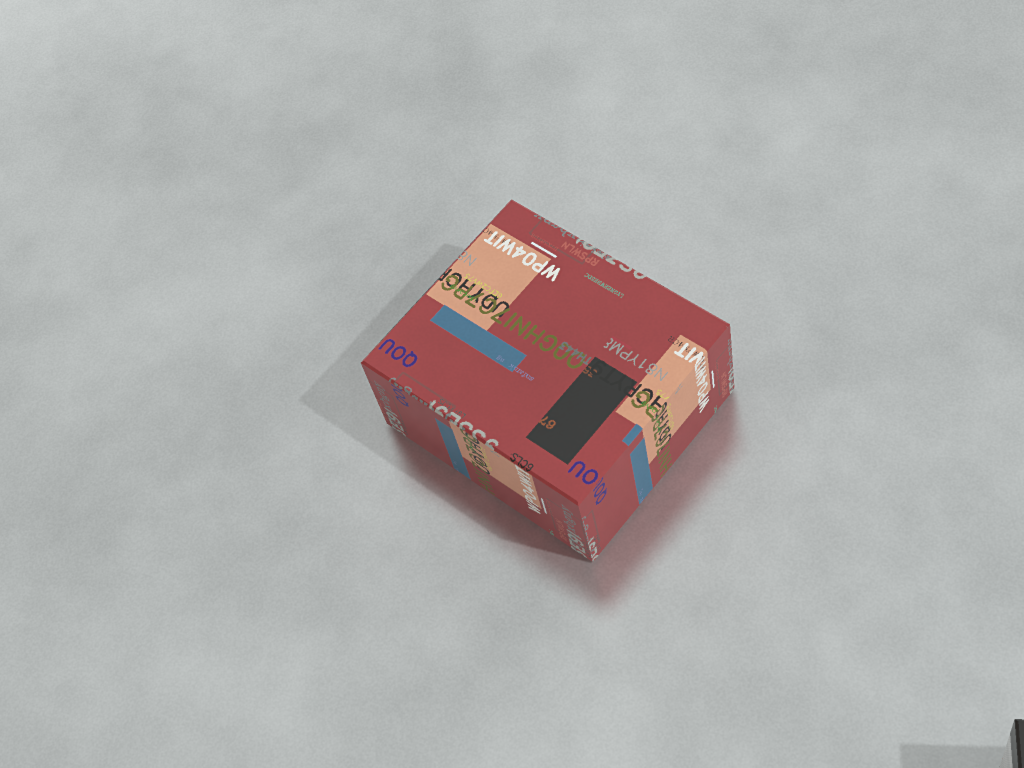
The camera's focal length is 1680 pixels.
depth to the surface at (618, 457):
46.1cm
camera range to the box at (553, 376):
47.6cm
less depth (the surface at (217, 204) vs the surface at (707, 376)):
the surface at (707, 376)
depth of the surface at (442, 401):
47.7cm
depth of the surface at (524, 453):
46.5cm
